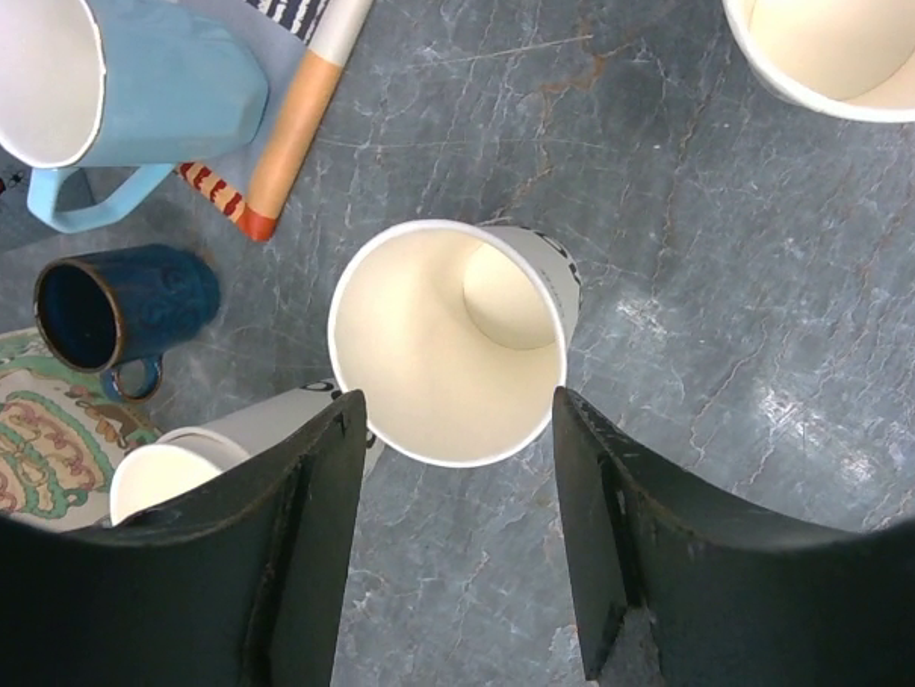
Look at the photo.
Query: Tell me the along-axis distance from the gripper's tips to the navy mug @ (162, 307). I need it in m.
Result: ~0.136 meters
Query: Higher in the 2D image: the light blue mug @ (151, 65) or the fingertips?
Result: the light blue mug @ (151, 65)
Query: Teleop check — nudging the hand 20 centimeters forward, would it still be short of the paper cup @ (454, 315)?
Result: no
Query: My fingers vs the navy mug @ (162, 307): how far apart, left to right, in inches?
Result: left: 6.5 inches
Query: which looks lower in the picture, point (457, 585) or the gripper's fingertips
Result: point (457, 585)
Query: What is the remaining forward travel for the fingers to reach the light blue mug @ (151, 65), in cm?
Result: ~15.6 centimeters
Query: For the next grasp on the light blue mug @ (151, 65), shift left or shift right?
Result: left
